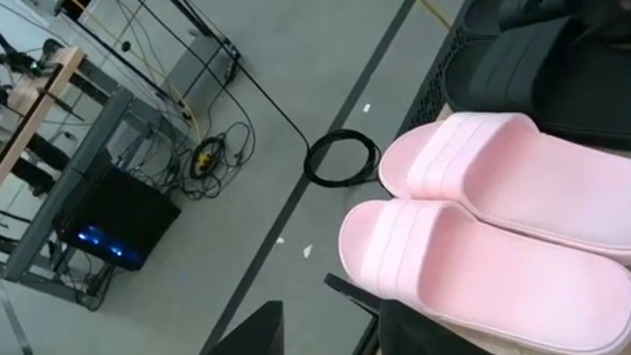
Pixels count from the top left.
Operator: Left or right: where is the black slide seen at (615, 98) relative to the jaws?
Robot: From what I can see, right.
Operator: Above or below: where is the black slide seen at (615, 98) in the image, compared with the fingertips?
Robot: The black slide seen at (615, 98) appears above the fingertips in the image.
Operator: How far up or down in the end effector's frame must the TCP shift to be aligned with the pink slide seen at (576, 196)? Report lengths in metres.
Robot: The gripper should go 0.025 metres down.
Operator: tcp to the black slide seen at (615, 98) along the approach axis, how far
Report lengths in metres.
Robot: I'd say 0.269 metres.
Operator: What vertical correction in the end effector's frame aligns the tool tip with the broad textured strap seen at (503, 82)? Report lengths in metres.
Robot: Move 0.056 metres up.
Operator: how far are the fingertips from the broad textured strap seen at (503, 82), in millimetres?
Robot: That's about 363 millimetres.
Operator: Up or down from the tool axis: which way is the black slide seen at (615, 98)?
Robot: It's up in the gripper's frame.
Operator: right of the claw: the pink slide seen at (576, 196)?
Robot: yes
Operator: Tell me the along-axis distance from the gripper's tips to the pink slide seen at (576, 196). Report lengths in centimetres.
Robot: The pink slide seen at (576, 196): 22.2 centimetres.
